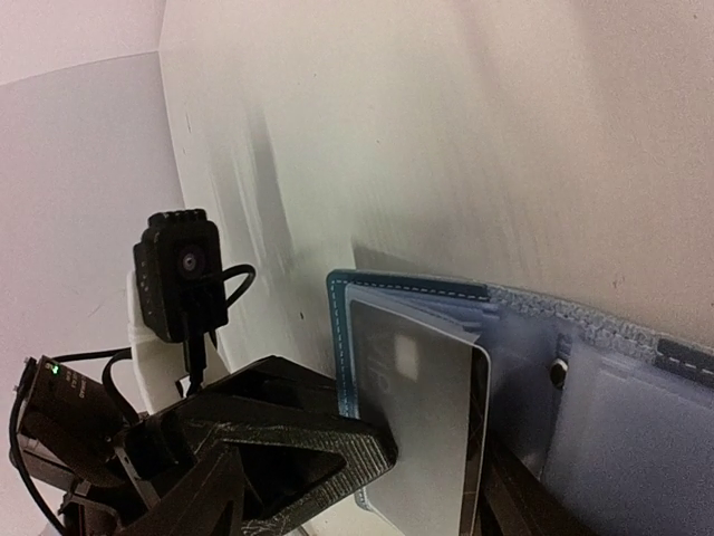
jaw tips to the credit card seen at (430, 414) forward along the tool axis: 0.3 in
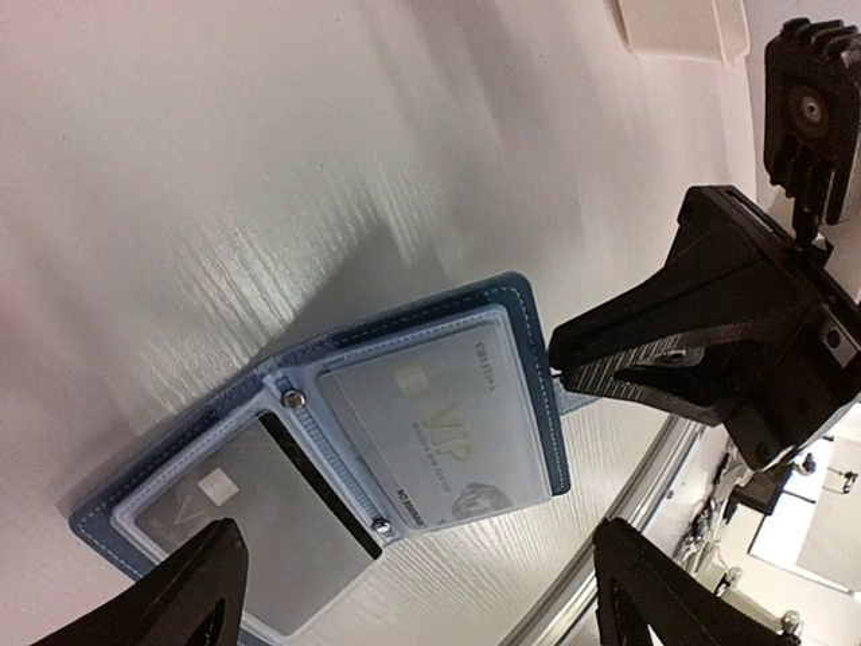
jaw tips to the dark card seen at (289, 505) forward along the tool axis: 1.5 in
